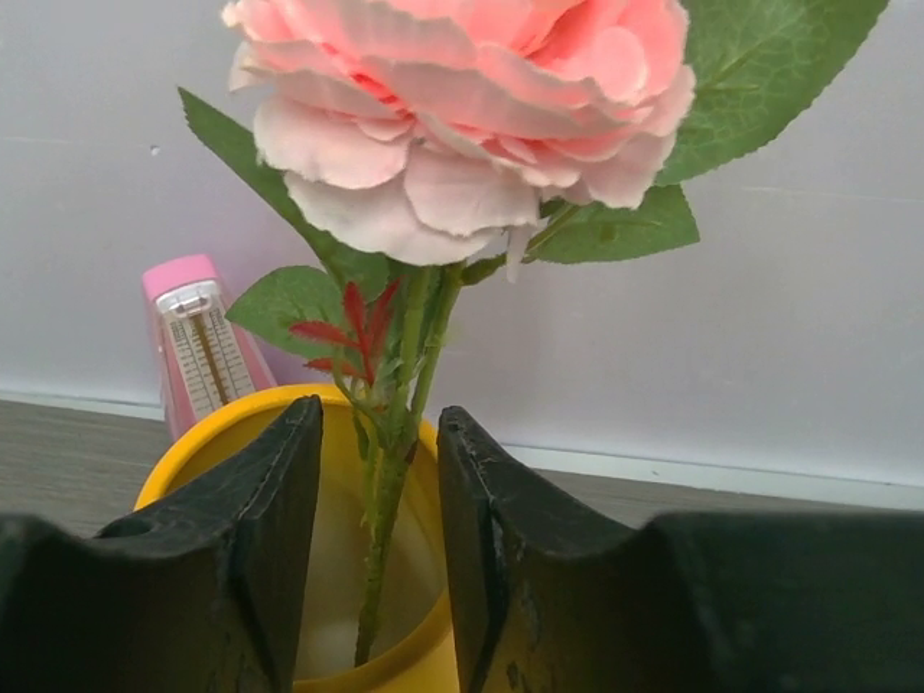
Question: Once the picture is rotated 180 degrees, which would have the smaller top-origin y pixel value, the pink metronome or the pale pink rose at (459, 109)?
Answer: the pink metronome

Question: If this photo were rotated 90 degrees clockwise, would the pink metronome end up above or below the pale pink rose at (459, 109)?
Answer: above

Question: If a grayscale depth render shows close things white and distant things black, which would be blacker, the pale pink rose at (459, 109) or the pink metronome?
Answer: the pink metronome

Question: Numbering the items starting from the image's right edge, which gets number 1, the pink metronome or the pale pink rose at (459, 109)?
Answer: the pale pink rose

Question: If the camera may only move in a straight line, which of the pale pink rose at (459, 109) or the pink metronome is the longer trip to bump?
Answer: the pink metronome

Question: After rotating the image 180 degrees, would the pink metronome be shown lower than the pale pink rose at (459, 109)?
Answer: no

